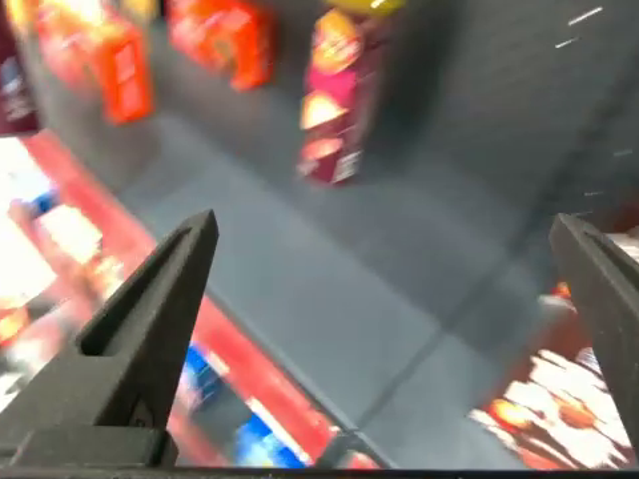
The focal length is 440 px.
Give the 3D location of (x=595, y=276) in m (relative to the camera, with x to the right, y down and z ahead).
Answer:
(0.063, 0.008, 0.094)

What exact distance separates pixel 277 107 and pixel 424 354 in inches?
14.46

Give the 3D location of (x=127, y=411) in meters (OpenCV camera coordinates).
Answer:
(-0.032, 0.029, 0.075)

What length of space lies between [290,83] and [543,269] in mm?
409

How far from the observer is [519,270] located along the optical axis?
44.3cm

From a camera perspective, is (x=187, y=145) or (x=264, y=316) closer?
(x=264, y=316)

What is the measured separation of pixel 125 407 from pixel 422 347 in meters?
0.320

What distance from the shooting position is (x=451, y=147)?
481mm

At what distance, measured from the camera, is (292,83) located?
609mm

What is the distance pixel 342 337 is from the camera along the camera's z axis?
35.9 cm

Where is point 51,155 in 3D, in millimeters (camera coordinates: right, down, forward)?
(-264, -84, 451)

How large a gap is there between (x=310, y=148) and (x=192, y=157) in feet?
0.417

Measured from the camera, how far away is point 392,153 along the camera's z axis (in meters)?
0.536

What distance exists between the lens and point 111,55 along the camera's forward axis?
463 millimetres

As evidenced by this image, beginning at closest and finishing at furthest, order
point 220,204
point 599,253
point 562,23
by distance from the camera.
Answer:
1. point 599,253
2. point 562,23
3. point 220,204

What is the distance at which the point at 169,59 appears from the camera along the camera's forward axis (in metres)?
0.606

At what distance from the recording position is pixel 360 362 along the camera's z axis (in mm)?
347

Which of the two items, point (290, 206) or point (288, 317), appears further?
point (290, 206)

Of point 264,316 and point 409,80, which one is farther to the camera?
point 409,80

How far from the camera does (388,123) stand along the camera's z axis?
1.723ft

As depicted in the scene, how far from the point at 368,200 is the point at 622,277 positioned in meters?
0.386

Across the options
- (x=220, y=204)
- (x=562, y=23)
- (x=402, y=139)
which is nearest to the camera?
(x=562, y=23)
